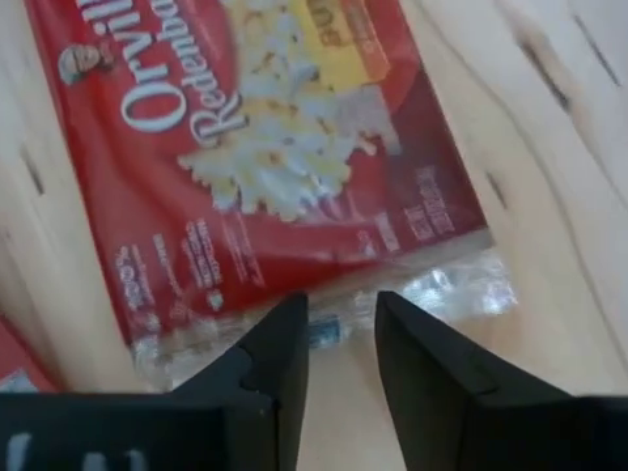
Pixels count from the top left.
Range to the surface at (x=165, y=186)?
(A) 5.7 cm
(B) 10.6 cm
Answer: (B) 10.6 cm
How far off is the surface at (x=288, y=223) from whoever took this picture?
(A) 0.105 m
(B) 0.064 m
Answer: (A) 0.105 m
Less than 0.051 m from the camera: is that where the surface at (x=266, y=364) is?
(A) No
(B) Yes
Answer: (A) No
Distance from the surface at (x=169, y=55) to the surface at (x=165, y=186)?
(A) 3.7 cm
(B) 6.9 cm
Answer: (A) 3.7 cm
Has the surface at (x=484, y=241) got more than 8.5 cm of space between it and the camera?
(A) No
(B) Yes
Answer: (B) Yes
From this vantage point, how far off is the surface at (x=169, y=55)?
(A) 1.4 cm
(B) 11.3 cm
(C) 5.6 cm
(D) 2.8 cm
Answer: (B) 11.3 cm
